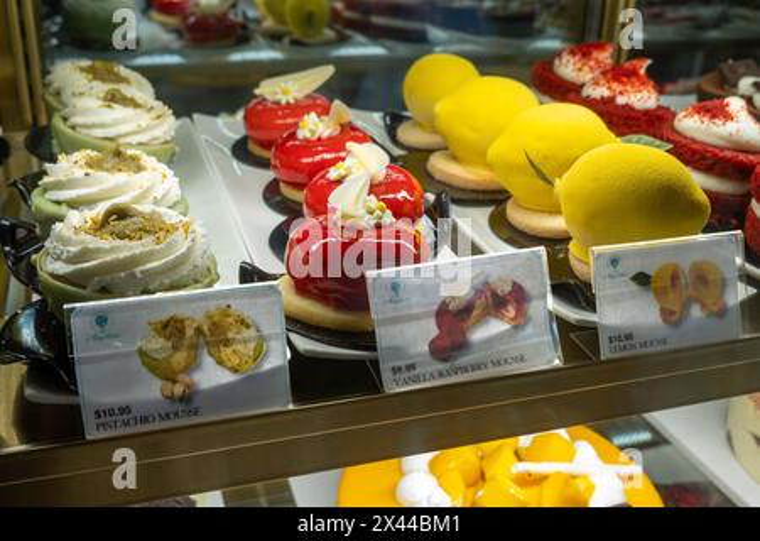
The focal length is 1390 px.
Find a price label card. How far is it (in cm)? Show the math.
Position in the image: (179, 357)
Edges: (76, 372), (284, 344)
Size in pixels = sqrt((284 - 76)^2 + (372 - 344)^2) = 210 px
Real size ≈ 8.4 cm
Depth = focal length * real size / size in pixels = 1390 * 8.4 / 210 = 55.6 cm
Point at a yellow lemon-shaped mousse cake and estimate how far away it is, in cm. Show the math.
Position in the image: (627, 200)
Edges: (563, 210), (698, 188)
Size in pixels = sqrt((698 - 563)^2 + (210 - 188)^2) = 137 px
Real size ≈ 6.5 cm
Depth = focal length * real size / size in pixels = 1390 * 6.5 / 137 = 65.9 cm
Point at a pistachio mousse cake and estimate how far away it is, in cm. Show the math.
Position in the image: (122, 256)
Edges: (34, 262), (208, 247)
Size in pixels = sqrt((208 - 34)^2 + (262 - 247)^2) = 175 px
Real size ≈ 7.6 cm
Depth = focal length * real size / size in pixels = 1390 * 7.6 / 175 = 60.4 cm
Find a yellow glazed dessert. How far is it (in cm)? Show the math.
Position in the image: (507, 474)
Edges: (338, 487), (639, 470)
Size in pixels = sqrt((639 - 338)^2 + (487 - 470)^2) = 301 px
Real size ≈ 18.9 cm
Depth = focal length * real size / size in pixels = 1390 * 18.9 / 301 = 87.3 cm
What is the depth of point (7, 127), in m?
0.819
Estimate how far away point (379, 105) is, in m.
0.964
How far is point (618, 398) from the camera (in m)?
0.634
